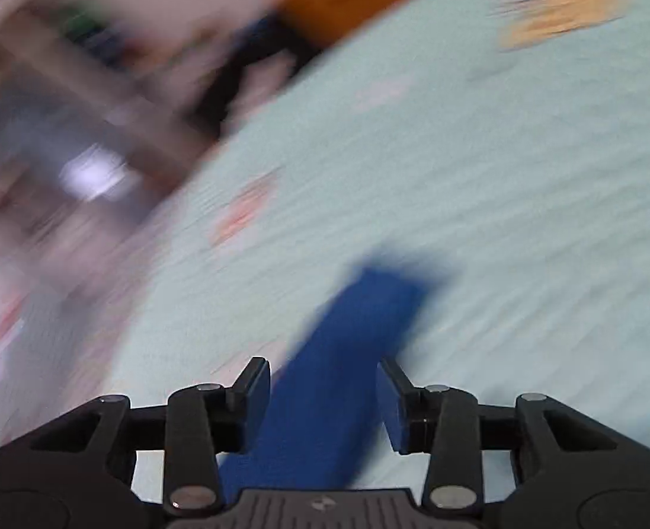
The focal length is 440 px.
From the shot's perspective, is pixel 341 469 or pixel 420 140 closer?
pixel 341 469

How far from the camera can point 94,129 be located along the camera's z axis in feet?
8.706

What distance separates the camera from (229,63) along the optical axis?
1.784 m

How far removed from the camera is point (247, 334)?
40.9 centimetres

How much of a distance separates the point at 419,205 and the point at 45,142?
298.5 cm

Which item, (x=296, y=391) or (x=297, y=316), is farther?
(x=297, y=316)

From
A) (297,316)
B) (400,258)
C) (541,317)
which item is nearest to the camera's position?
(541,317)

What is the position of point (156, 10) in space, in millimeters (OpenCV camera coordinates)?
(-987, -1484, 2150)

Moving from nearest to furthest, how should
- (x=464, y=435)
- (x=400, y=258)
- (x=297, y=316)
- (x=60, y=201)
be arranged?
(x=464, y=435)
(x=400, y=258)
(x=297, y=316)
(x=60, y=201)

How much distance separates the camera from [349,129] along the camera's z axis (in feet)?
1.512

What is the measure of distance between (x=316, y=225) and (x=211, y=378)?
18.3cm

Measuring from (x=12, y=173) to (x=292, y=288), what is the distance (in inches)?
106.50

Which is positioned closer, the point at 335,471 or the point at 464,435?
the point at 464,435

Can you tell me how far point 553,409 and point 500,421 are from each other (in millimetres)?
12

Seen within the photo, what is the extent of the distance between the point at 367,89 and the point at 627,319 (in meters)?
0.405

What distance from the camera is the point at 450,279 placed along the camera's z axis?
238mm

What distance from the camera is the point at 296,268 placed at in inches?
15.49

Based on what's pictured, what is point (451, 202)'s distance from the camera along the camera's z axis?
0.884 feet

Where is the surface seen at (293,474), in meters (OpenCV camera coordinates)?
(-0.019, 0.128, 0.249)

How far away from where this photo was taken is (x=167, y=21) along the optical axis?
2224mm

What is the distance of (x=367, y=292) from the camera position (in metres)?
0.292

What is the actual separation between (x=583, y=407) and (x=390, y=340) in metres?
0.124

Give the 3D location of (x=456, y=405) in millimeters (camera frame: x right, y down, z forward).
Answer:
(28, 31, 89)
